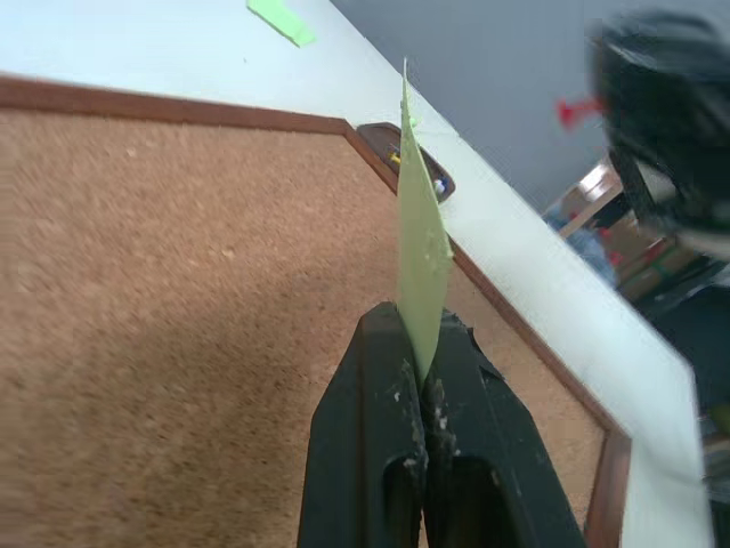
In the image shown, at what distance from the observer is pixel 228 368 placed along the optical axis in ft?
0.481

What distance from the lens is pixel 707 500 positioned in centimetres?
30.1

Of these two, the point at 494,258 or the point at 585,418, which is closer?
the point at 585,418

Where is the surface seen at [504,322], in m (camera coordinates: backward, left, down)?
(-0.288, -0.091, 0.030)

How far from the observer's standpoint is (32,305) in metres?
0.123

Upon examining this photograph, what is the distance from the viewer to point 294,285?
192 mm

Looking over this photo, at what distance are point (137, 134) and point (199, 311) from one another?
0.098 m

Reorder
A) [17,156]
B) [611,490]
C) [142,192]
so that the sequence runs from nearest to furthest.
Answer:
[17,156]
[142,192]
[611,490]

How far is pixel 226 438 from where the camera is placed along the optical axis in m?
0.130

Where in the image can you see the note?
[421,244]

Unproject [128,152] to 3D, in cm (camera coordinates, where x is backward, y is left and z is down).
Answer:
(-18.7, 9.8, -5.2)

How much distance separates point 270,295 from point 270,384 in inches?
1.60

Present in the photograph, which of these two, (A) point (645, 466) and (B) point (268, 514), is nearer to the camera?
(B) point (268, 514)

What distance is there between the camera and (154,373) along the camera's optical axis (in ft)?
0.428

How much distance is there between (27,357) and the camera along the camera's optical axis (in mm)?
114

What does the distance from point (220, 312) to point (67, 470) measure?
0.067 meters

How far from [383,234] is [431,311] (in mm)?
203

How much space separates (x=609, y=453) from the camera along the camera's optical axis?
0.250m
